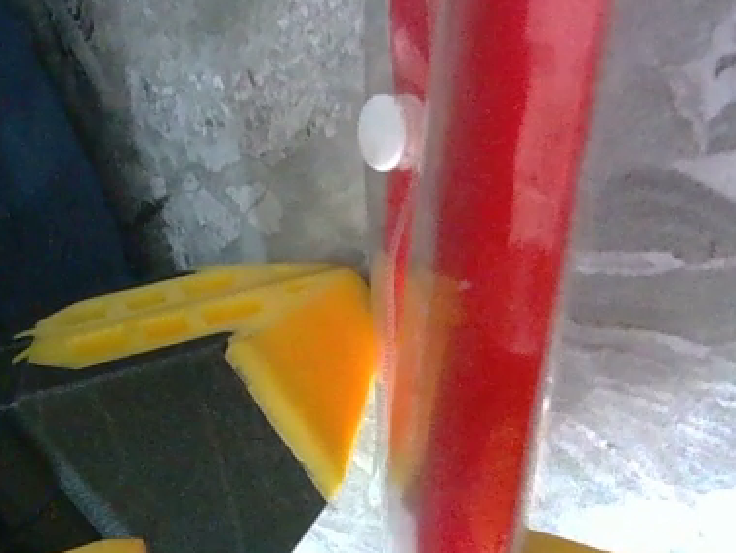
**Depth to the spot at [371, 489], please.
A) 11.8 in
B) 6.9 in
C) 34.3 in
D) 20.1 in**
B

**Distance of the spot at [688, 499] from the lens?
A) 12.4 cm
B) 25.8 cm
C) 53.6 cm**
A

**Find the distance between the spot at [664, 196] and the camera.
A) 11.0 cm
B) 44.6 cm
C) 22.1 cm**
A

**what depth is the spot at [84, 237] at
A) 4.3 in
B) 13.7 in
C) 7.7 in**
C

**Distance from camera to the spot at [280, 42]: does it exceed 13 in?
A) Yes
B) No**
B

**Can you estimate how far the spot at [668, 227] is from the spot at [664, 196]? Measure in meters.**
0.005 m

